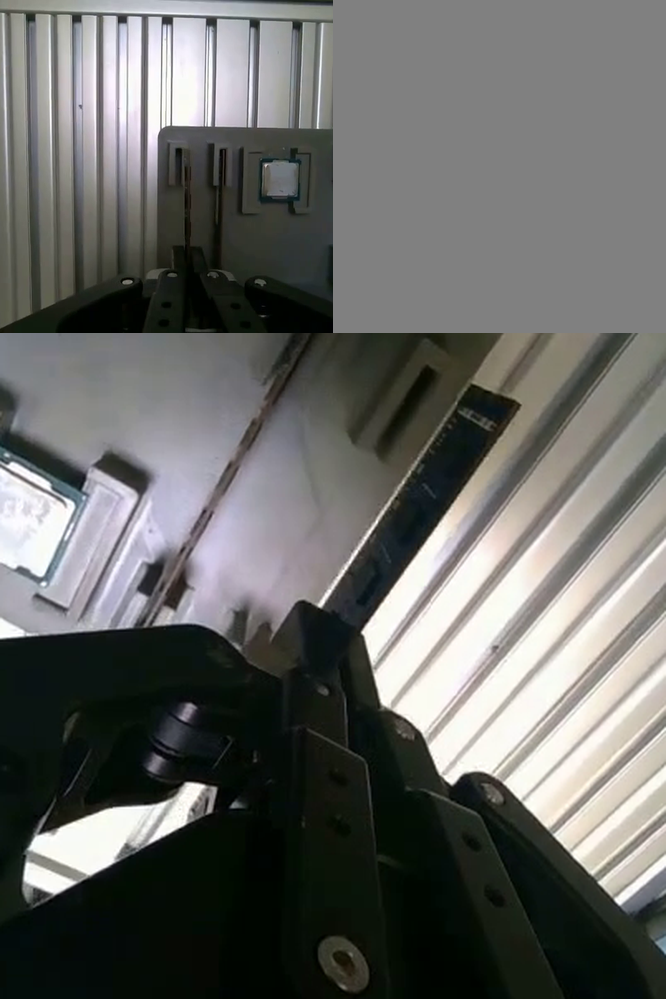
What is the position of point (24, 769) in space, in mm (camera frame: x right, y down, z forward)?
(-35, 12, 72)

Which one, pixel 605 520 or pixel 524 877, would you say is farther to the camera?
pixel 605 520

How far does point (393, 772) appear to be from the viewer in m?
0.11

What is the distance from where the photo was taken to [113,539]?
0.709ft

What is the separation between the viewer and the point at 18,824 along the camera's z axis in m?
0.07

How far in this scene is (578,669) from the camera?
267 mm

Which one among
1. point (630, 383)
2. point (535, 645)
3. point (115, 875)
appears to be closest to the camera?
point (115, 875)

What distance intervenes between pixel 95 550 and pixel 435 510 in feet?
0.42

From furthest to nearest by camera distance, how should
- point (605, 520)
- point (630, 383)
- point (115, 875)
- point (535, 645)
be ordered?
point (535, 645) > point (605, 520) > point (630, 383) > point (115, 875)

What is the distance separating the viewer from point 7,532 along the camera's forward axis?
210 millimetres

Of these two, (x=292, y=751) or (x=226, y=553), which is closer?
(x=292, y=751)

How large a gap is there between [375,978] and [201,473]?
18.5 centimetres

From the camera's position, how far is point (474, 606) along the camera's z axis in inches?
9.94

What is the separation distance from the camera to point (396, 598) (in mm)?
249

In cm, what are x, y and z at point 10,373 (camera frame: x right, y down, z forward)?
(-10.1, -9.1, 19.8)

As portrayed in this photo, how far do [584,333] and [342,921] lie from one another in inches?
8.24

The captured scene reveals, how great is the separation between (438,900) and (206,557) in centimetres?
17.1

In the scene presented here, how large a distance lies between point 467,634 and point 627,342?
11.0cm

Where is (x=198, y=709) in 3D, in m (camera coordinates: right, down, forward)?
(-0.022, 0.007, 0.107)

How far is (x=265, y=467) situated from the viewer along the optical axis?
21.5 centimetres

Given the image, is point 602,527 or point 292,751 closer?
point 292,751

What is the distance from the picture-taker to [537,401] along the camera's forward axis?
21.9cm

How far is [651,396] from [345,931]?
0.22 metres
